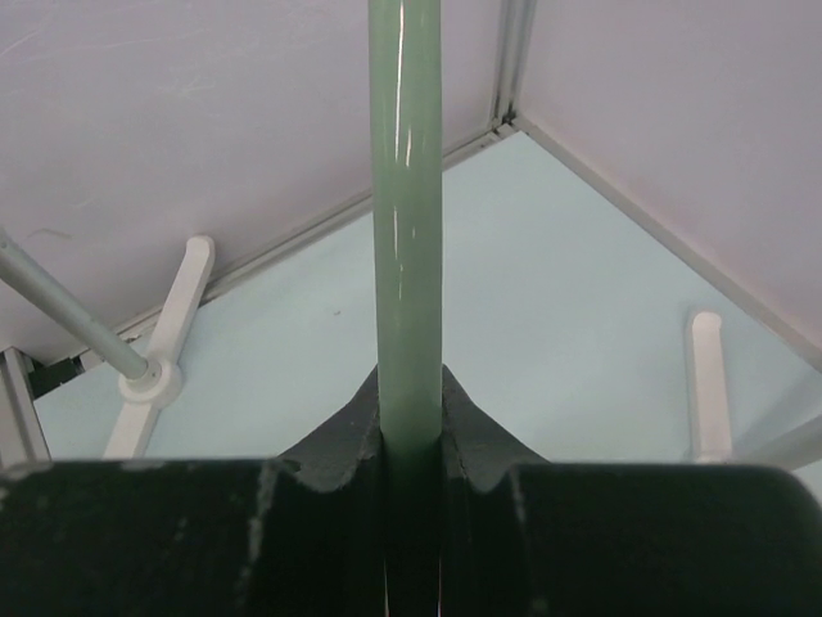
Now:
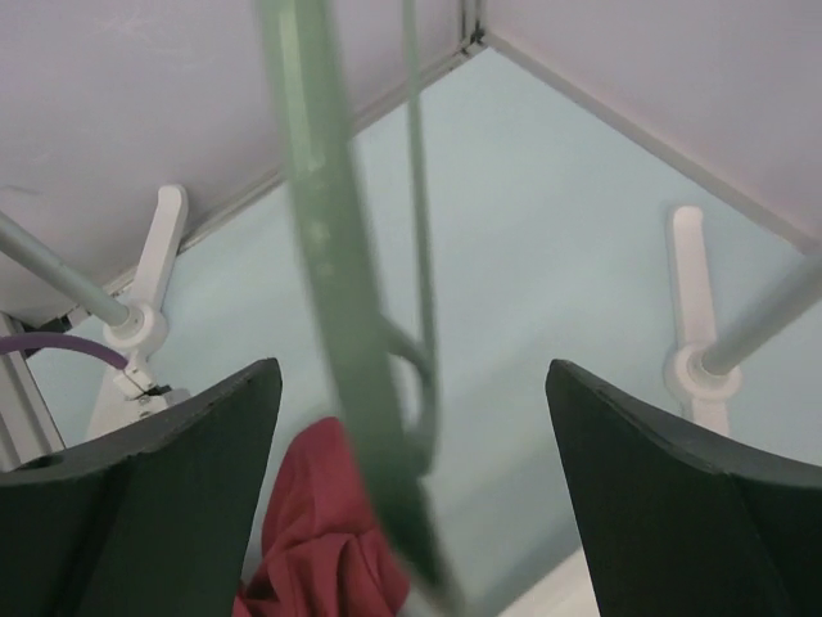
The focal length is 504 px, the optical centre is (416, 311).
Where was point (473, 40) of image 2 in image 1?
[504, 121]
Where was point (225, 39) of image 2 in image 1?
[274, 106]
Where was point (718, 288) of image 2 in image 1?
[733, 396]
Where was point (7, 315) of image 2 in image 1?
[18, 351]
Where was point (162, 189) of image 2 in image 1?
[191, 240]
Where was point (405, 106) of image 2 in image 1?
hidden
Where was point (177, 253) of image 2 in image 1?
[200, 304]
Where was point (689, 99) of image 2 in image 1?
[713, 208]
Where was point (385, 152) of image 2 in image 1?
hidden
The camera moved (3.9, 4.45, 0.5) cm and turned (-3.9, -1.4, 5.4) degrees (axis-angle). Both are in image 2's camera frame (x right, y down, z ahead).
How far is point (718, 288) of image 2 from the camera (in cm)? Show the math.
Match in image 1: (733, 396)
Lens distortion: small
Corrected for the turn = (733, 396) rotated by (3.9, 1.4, -5.4) degrees = (753, 331)
Disparity in y = 331 - 288 = 43 px
Pixels from centre = 331 - 311 = 20 px
Depth = (focal length · move down - pixels from centre · move ahead) / disparity = (504 · 4.45 - 20 · 0.5) / 43 = (2242.8 - 10) / 43 = 2232.8 / 43 = 51.9 cm
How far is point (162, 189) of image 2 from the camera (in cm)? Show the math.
Match in image 1: (191, 240)
Lens distortion: small
Corrected for the turn = (191, 240) rotated by (3.9, 1.4, -5.4) degrees = (196, 227)
Disparity in y = 227 - 189 = 38 px
Pixels from centre = 227 - 311 = -84 px
Depth = (focal length · move down - pixels from centre · move ahead) / disparity = (504 · 4.45 - (-84) · 0.5) / 38 = (2242.8 - (-42)) / 38 = 2284.8 / 38 = 60.1 cm
